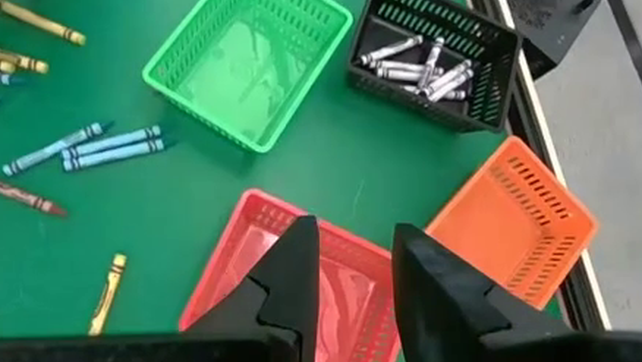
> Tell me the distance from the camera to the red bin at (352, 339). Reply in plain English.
In this image, the depth of the red bin at (352, 339) is roughly 38.4 centimeters.
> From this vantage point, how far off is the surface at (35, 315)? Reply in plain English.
The surface at (35, 315) has a depth from the camera of 34.6 centimeters.
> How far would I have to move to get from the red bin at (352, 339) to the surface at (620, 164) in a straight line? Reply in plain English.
The Euclidean distance from the red bin at (352, 339) to the surface at (620, 164) measures 161.6 centimeters.
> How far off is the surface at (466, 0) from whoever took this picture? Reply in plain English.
The surface at (466, 0) is at a depth of 52.1 centimeters.
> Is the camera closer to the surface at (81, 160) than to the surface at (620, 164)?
Yes
